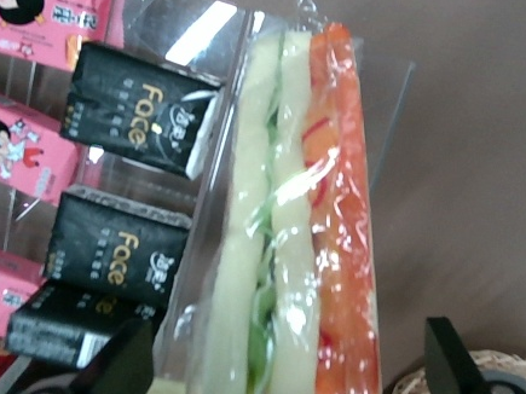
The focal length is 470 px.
(1) How far is the fingertip position from the sandwich at pixel (293, 235)? Tell me briefly.
Solution: From the fingertips, the distance to the sandwich at pixel (293, 235) comes to 3.1 centimeters.
